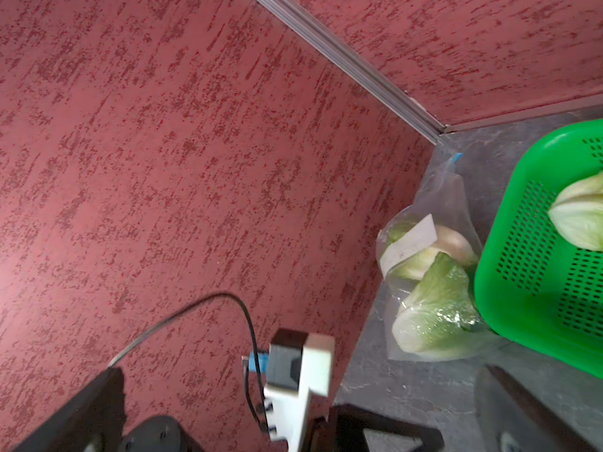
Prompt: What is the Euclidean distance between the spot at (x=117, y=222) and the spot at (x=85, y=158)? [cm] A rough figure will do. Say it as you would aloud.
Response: Eleven centimetres

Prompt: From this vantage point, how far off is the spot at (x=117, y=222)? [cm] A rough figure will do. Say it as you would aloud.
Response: Sixty-three centimetres

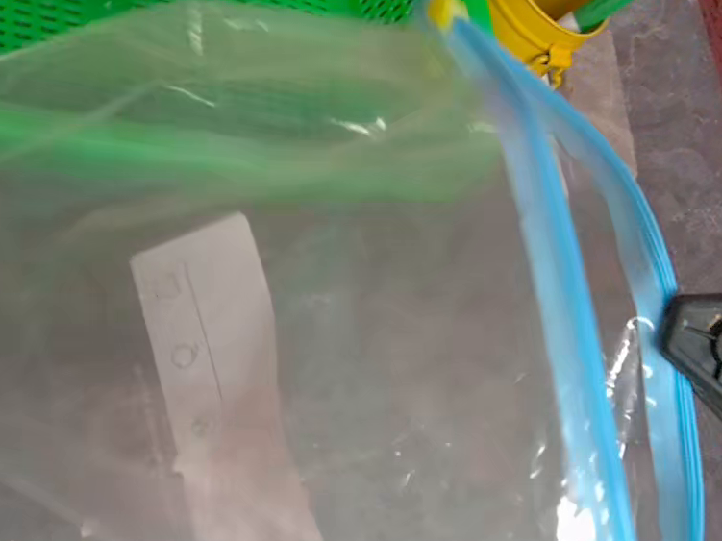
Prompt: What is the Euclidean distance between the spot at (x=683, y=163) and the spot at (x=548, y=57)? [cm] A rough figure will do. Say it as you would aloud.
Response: Thirty centimetres

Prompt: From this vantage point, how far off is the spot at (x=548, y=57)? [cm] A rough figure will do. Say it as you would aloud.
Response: Forty centimetres

